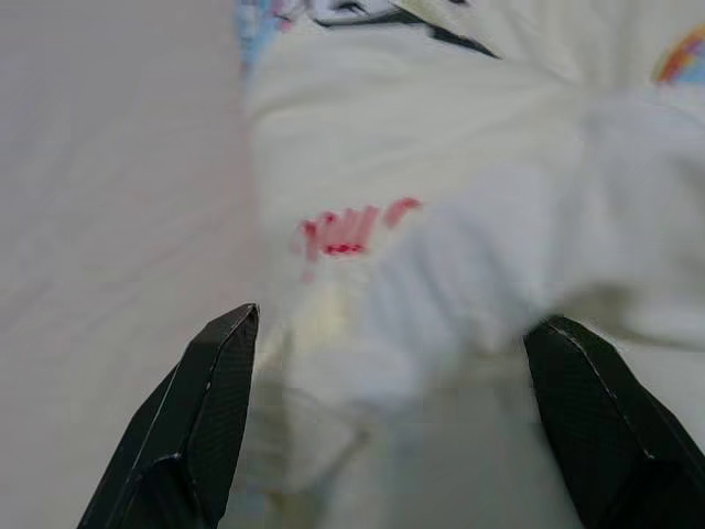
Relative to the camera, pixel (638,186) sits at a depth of 8.8 centimetres.
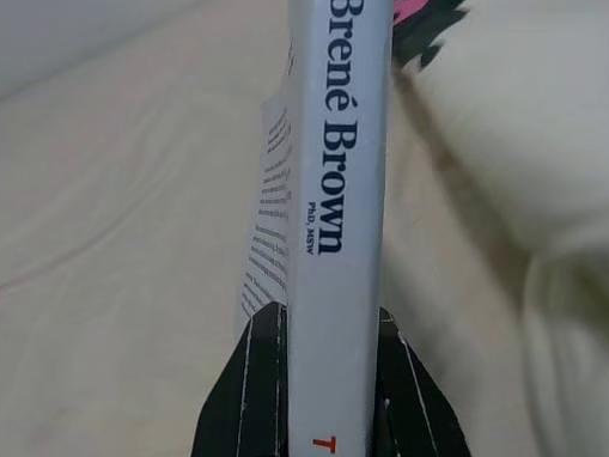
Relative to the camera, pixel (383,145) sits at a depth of 6.8 centimetres.
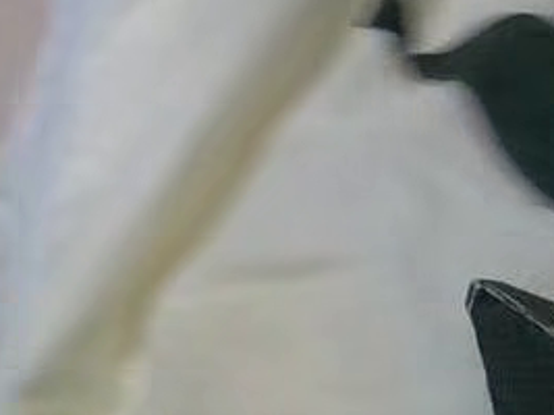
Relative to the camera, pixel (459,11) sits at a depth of 21.8 centimetres.
